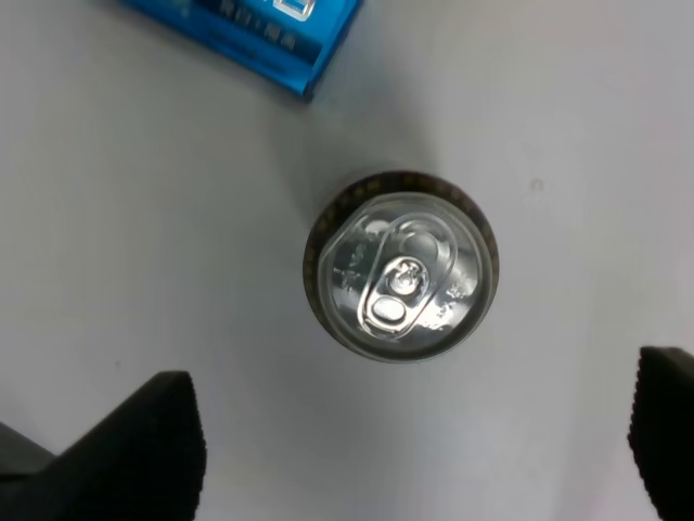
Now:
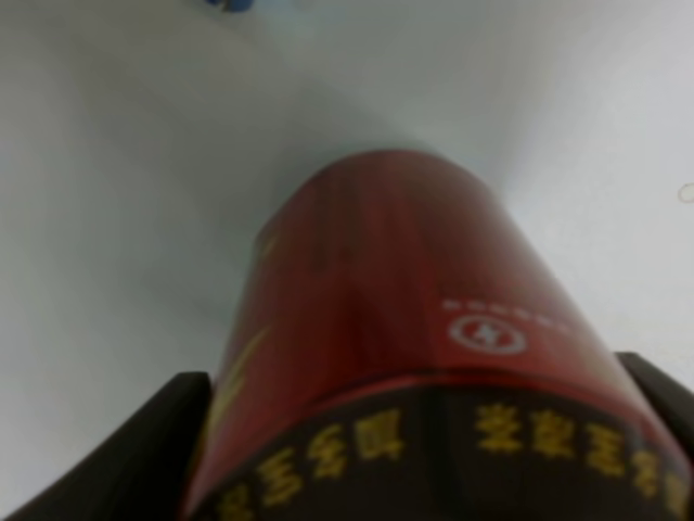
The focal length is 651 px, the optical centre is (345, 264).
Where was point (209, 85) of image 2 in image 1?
[278, 136]
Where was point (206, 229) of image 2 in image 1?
[275, 211]
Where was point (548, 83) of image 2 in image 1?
[442, 130]
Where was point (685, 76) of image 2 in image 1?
[510, 124]
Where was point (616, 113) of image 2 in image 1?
[478, 143]
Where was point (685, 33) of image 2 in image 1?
[506, 103]
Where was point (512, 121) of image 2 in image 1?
[427, 149]
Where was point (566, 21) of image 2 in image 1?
[447, 101]
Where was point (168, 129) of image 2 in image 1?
[258, 159]
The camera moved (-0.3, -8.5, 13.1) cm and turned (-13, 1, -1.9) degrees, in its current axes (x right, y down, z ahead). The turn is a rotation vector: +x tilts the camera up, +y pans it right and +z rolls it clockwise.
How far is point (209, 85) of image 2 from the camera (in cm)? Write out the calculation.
Match in image 1: (278, 136)
Lens distortion: small
Corrected for the turn = (278, 136) rotated by (13, -1, 1.9) degrees = (268, -31)
Disparity in y = -31 - 85 = -116 px
Pixels from centre = -31 - 264 = -295 px
Depth = (focal length * move down - pixels from centre * move ahead) / disparity = (651 * (-8.5) - (-295) * 13.1) / (-116) = (-5533.5 - (-3864.5)) / (-116) = -1669 / (-116) = 14.4 cm
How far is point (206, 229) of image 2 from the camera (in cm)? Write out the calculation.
Match in image 1: (275, 211)
Lens distortion: small
Corrected for the turn = (275, 211) rotated by (13, -1, 1.9) degrees = (264, 54)
Disparity in y = 54 - 229 = -175 px
Pixels from centre = 54 - 264 = -210 px
Depth = (focal length * move down - pixels from centre * move ahead) / disparity = (651 * (-8.5) - (-210) * 13.1) / (-175) = (-5533.5 - (-2751)) / (-175) = -2782.5 / (-175) = 15.9 cm
